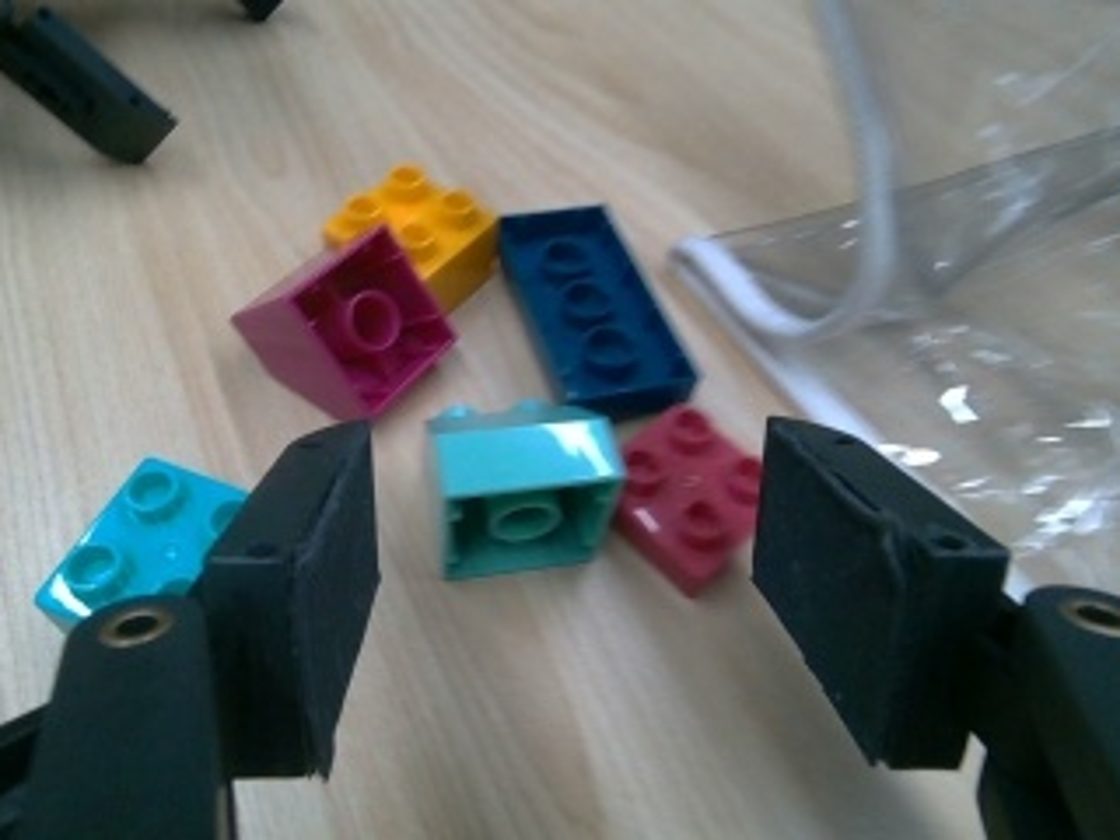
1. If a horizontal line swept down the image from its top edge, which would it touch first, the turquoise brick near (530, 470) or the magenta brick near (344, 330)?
the magenta brick
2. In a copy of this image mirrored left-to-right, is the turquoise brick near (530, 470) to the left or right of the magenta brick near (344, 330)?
left
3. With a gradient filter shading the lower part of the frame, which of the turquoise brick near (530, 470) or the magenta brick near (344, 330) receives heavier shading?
the turquoise brick
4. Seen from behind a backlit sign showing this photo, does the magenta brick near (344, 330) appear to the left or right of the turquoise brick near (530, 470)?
right
